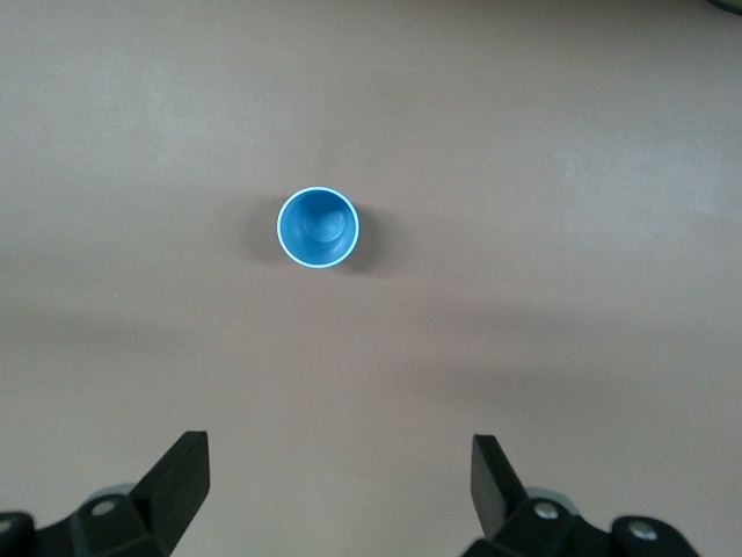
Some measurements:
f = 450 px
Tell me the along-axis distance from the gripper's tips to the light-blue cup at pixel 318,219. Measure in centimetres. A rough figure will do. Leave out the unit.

39

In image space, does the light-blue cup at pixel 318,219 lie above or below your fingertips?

above

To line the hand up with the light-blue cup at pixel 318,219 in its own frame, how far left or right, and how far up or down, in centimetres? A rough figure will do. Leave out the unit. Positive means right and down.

(-5, -9)

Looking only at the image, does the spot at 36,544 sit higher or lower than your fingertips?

lower

